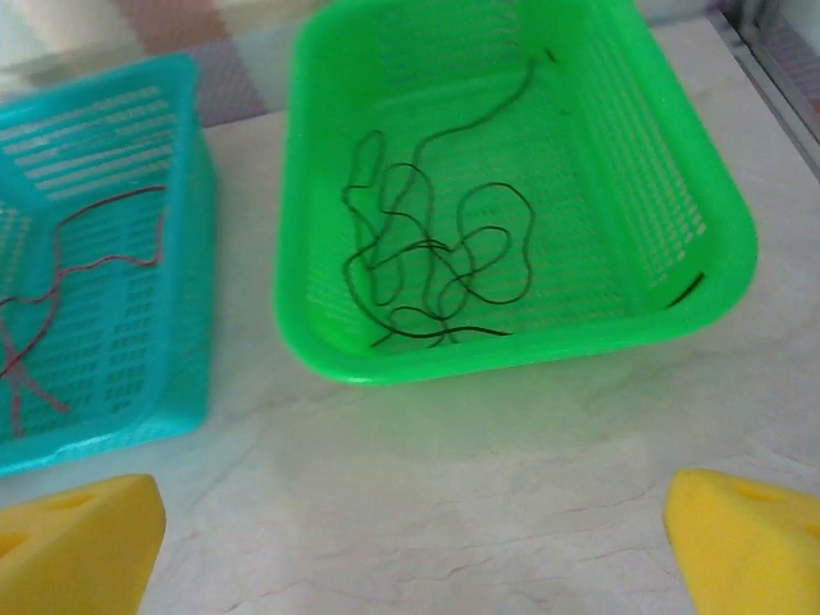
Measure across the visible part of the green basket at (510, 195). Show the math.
Physical size ≈ 27.1 cm
Opposite edges: (283, 191), (737, 191)
Apparent size = 737 − 283 = 454 px
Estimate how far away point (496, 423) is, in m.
0.33
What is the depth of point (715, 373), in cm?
32.0
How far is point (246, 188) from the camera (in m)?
0.49
